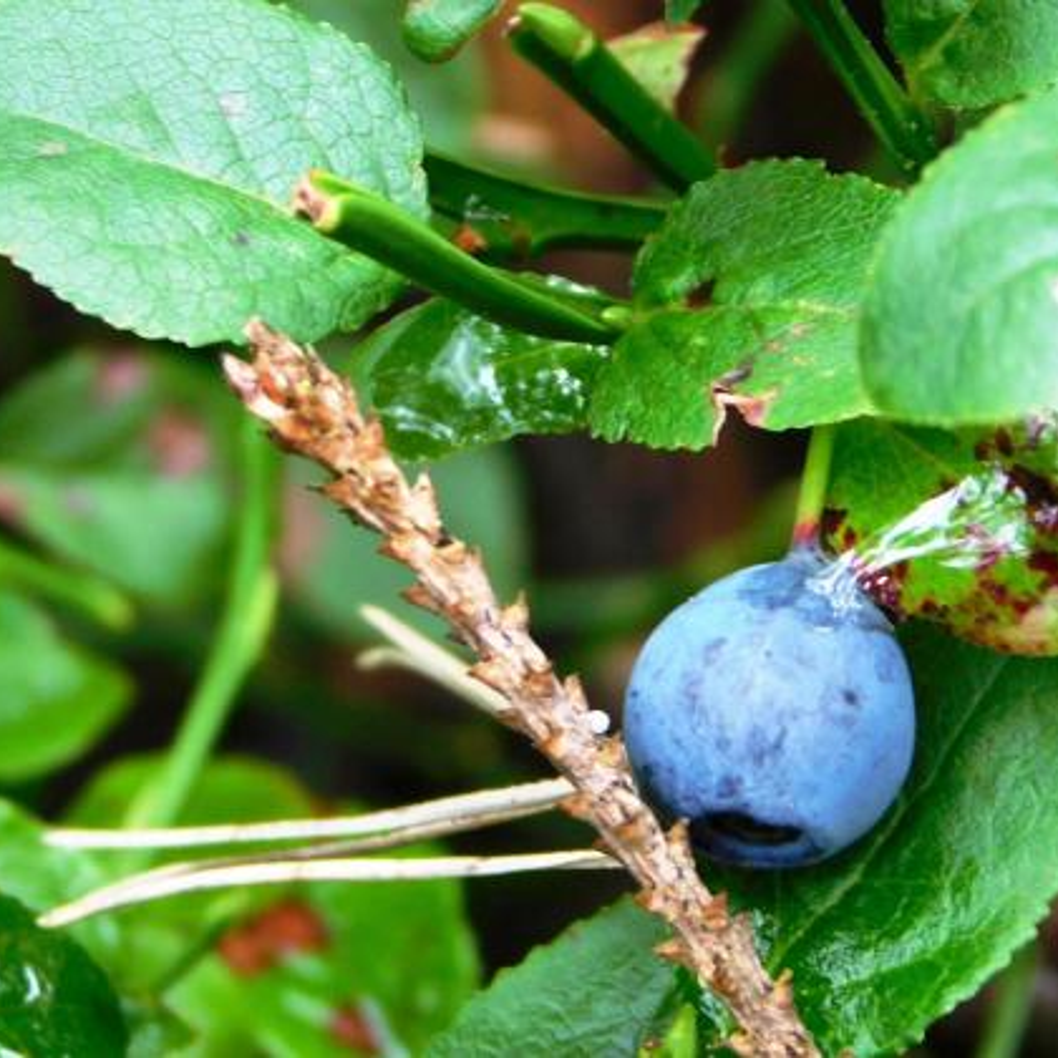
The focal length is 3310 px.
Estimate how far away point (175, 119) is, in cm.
8.3
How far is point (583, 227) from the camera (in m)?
0.09
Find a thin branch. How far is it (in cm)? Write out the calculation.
Location: (316, 875)
Edge pixels: (39, 920), (613, 860)
Span in pixels = √((613 − 39)² + (920 − 860)²) = 577 px
Actual span ≈ 1.6 cm
Distance = focal length × actual span ÷ span in pixels = 3310 × 1.6 ÷ 577 = 9.2 cm
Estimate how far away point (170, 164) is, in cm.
8.3
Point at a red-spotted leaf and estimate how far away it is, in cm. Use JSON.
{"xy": [996, 535], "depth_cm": 8.1}
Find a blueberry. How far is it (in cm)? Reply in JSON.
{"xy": [772, 714], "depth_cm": 7.8}
